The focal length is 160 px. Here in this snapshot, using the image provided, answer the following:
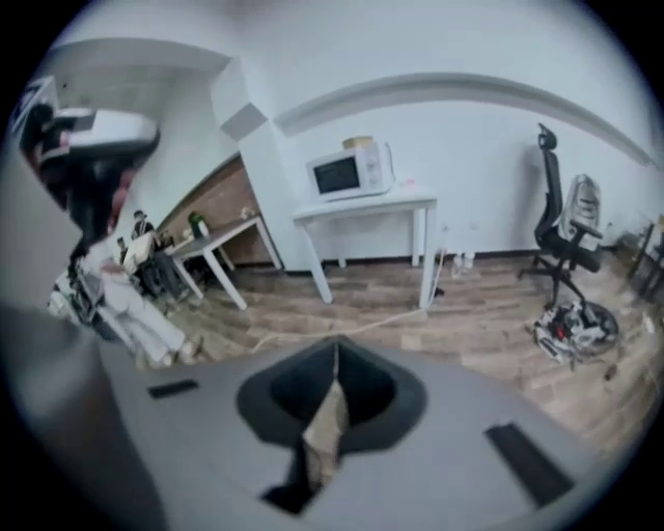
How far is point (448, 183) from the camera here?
947mm

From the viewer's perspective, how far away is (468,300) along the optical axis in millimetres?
876

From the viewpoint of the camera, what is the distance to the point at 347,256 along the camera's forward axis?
1590mm

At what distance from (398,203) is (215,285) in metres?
2.691

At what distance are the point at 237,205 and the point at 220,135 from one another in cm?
82.9

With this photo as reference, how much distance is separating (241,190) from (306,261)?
1.137 m

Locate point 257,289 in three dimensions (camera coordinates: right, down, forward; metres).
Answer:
(-0.918, 0.349, 1.708)

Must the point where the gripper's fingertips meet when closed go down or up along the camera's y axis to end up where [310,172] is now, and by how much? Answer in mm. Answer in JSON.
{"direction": "up", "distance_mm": 564}

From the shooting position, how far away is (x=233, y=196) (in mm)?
1614

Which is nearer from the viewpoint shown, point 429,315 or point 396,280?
point 429,315

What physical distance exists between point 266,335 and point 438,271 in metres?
1.465

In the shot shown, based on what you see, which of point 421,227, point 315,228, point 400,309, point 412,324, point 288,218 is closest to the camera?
point 412,324

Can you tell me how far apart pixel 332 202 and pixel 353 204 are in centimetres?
17.4

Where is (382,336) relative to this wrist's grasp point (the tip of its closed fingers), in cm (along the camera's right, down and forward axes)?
(29.4, 41.7, 77.6)

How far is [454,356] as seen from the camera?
0.632 metres

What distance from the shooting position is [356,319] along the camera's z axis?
1048 mm

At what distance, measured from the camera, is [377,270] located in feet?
4.765

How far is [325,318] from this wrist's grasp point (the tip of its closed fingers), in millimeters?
1094

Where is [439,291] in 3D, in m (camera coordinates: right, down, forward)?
(0.763, 0.233, 1.013)

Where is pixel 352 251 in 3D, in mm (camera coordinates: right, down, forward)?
(165, -89, 1535)

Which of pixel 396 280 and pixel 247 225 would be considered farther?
pixel 247 225

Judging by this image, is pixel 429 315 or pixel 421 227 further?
pixel 421 227

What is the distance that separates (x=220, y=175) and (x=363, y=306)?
2.142m

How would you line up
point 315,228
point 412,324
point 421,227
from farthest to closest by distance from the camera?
1. point 315,228
2. point 421,227
3. point 412,324

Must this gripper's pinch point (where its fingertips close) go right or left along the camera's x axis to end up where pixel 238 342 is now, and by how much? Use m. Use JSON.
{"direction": "left", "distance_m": 0.806}

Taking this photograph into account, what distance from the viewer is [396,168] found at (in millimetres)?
1022

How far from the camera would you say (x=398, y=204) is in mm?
672
